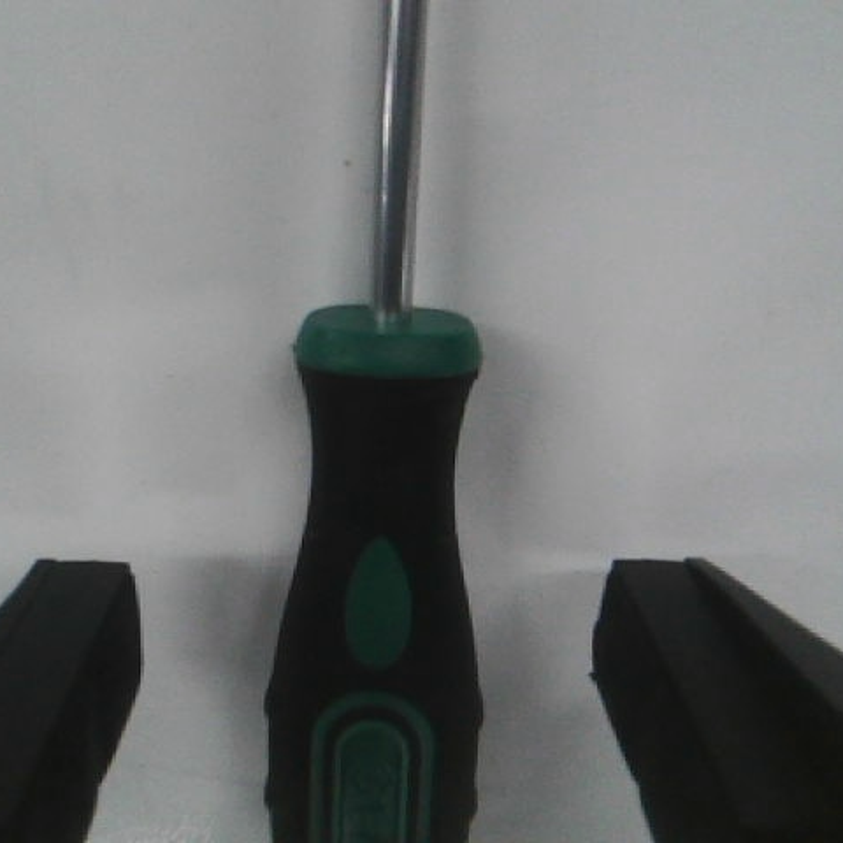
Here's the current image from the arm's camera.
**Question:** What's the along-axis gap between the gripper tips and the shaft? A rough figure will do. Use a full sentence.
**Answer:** The forward distance from the fingertips along the gripper's axis to the shaft is 0.03 m.

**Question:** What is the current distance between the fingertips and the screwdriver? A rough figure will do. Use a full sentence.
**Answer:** Measured at the fingertips, my distance to the screwdriver is 0.01 m.

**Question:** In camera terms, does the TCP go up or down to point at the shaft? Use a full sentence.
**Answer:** In this camera frame, the fingers aim at the shaft once they move up.

